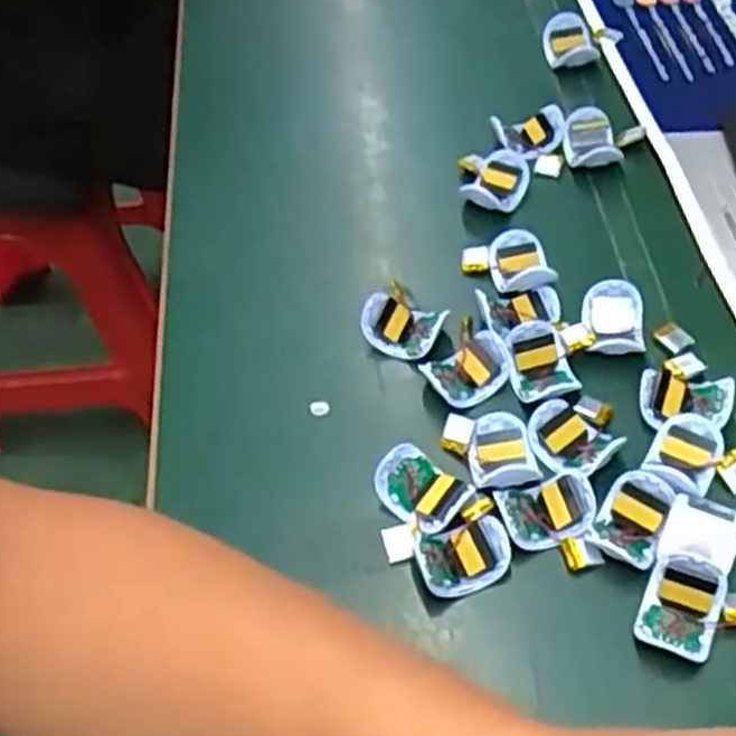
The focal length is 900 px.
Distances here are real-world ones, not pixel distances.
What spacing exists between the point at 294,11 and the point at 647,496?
0.473 meters

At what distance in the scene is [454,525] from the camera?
1.289 feet

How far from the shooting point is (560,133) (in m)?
0.541

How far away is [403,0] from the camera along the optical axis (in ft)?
2.204

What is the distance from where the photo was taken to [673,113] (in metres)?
0.548

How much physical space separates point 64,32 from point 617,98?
1.844ft

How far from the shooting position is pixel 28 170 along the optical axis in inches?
39.24

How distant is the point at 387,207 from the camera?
1.754 feet

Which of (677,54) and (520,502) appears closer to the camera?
(520,502)

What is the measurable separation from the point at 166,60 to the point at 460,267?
54.5cm

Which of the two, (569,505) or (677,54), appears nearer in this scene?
(569,505)

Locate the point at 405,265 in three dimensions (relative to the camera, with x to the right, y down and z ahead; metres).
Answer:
(0.022, -0.056, 0.504)

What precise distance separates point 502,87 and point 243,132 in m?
0.185

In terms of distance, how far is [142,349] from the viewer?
1.225m

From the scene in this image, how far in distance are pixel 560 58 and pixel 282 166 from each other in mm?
195

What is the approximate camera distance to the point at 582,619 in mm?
427

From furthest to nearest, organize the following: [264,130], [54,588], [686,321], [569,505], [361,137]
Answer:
1. [264,130]
2. [361,137]
3. [686,321]
4. [569,505]
5. [54,588]

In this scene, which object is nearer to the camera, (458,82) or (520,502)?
(520,502)

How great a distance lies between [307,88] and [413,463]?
0.336 metres

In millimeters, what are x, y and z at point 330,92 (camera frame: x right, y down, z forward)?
(-24, -186, 624)

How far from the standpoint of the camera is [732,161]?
522 millimetres

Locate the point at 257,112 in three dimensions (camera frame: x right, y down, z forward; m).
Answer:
(-0.076, -0.180, 0.654)

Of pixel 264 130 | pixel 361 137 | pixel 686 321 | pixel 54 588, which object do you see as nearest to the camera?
pixel 54 588
